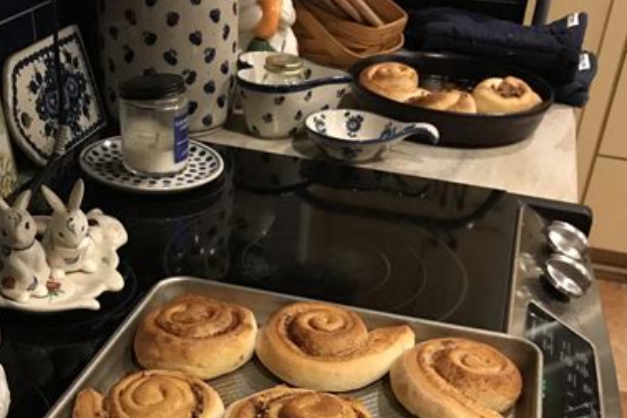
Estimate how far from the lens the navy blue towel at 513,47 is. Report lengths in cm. 186 cm
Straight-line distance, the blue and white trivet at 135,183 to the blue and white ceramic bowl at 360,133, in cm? 32 cm
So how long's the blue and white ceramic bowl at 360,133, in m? 0.16 m
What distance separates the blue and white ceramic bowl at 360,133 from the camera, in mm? 1731 mm
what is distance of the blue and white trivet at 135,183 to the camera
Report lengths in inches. 62 in
